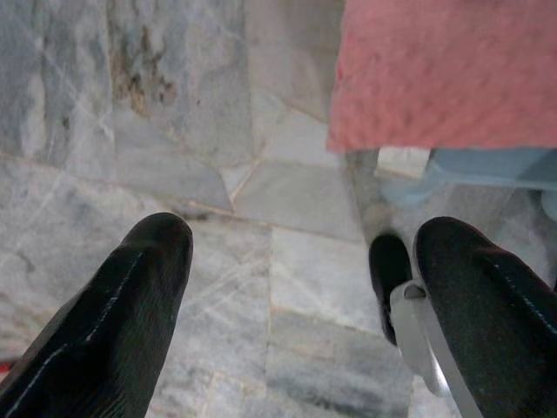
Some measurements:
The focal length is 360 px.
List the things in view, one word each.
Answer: Floor, fabric, gripper
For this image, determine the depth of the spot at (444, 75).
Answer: 26.8 cm
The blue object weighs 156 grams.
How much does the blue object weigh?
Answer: 156 grams
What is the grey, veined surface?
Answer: It is a floor of marble-like tiles.
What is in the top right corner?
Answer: It is a pink, textured item that looks like a cloth or cushion.
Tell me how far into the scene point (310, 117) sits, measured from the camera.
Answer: 64.6 cm
